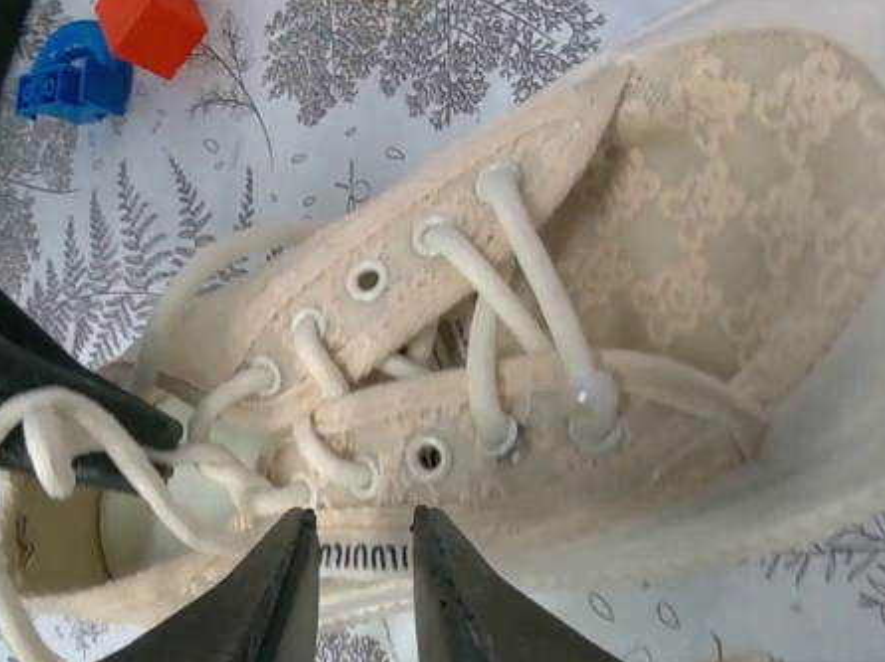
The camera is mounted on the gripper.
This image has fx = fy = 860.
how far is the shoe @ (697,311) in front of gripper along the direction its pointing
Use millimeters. 34 mm forward.
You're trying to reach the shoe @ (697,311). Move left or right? Hmm, right.
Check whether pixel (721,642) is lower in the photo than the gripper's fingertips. Yes.
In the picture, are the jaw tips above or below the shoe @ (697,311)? In the picture, the jaw tips are below the shoe @ (697,311).
